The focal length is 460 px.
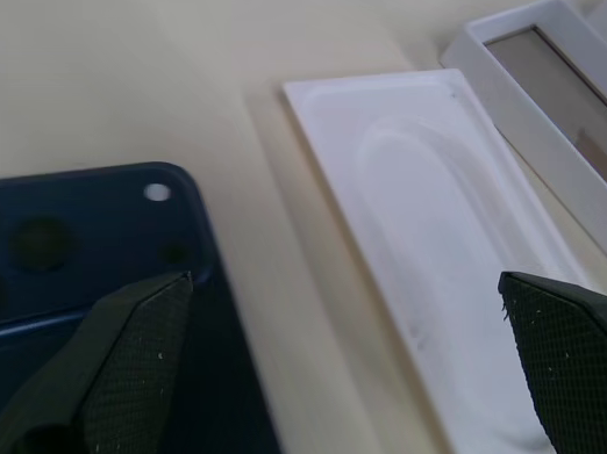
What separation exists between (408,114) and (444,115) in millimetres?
19

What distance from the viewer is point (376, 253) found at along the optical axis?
160 mm

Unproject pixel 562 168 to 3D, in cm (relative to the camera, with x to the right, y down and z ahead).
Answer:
(11.9, -2.7, 21.0)

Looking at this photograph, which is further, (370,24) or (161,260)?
(370,24)

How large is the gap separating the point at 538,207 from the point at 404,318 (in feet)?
0.30

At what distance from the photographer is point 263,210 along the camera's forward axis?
15.4cm

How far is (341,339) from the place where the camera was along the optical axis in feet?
0.46

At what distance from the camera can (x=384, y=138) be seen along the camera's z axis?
18.7 cm

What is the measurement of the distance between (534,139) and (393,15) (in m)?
0.09

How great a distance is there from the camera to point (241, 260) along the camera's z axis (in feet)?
0.47

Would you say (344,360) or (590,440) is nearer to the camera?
(590,440)

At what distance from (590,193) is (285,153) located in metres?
0.14

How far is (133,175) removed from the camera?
0.14 meters

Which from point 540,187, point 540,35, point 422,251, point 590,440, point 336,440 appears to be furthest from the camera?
point 540,35

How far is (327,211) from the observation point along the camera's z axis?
162mm

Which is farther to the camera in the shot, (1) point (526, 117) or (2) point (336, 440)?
(1) point (526, 117)

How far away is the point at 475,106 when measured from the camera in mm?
214

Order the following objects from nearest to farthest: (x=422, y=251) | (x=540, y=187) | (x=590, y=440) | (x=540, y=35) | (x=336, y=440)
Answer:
1. (x=590, y=440)
2. (x=336, y=440)
3. (x=422, y=251)
4. (x=540, y=187)
5. (x=540, y=35)

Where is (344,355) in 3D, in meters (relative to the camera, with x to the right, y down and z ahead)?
(0.013, 0.040, 0.139)

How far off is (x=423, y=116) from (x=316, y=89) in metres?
0.05

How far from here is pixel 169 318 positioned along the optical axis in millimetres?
88

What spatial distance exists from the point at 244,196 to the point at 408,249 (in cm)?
6.1

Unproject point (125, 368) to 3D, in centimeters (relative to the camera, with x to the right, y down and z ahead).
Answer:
(-2.6, 2.1, 6.7)
